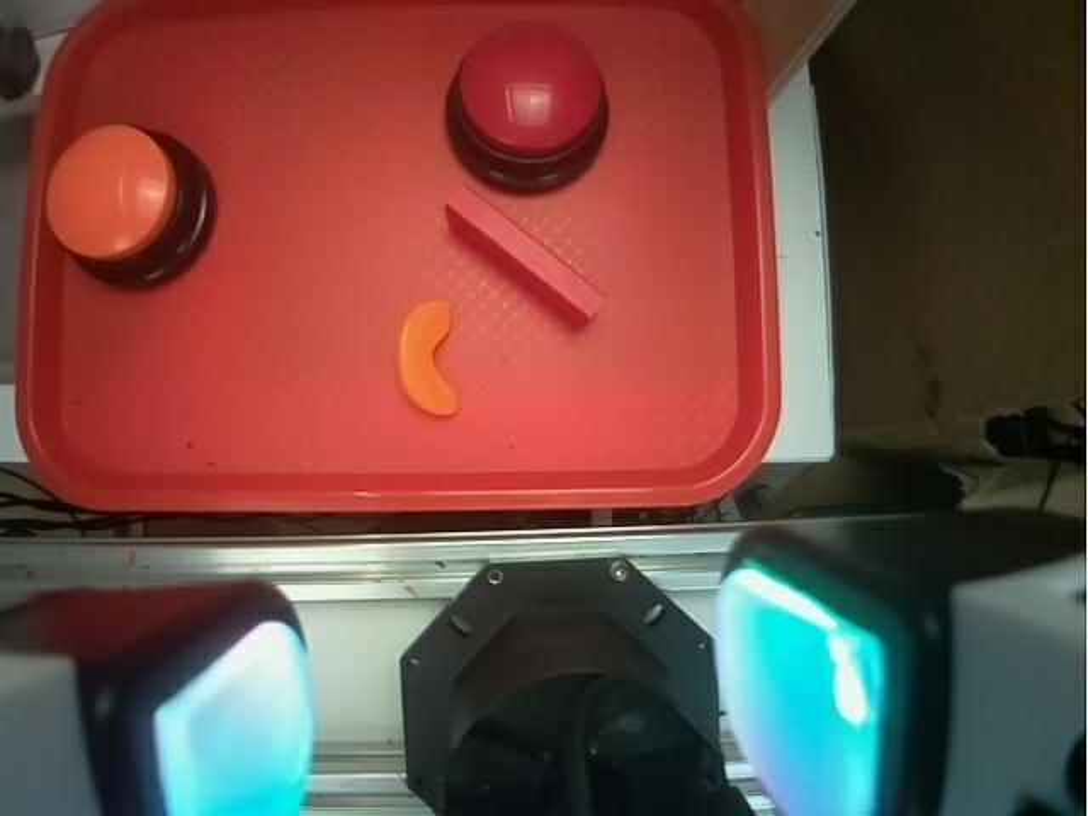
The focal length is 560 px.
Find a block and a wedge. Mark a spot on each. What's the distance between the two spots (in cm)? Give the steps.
Block: at (522, 257), depth: about 28.1 cm
Wedge: at (429, 357), depth: about 29.5 cm
Gap in the image plane: about 6.9 cm
Depth gap = 29.5 - 28.1 = 1.4 cm
Total distance = sqrt(gap in the image plane^2 + depth gap^2) = sqrt(6.9^2 + 1.4^2) = 7.0 cm
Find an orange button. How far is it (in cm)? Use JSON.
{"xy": [124, 198], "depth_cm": 26.5}
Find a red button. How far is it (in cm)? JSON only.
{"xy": [529, 97], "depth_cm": 27.5}
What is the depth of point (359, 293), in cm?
30.1
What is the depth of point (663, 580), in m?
0.294
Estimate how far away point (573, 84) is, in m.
0.277
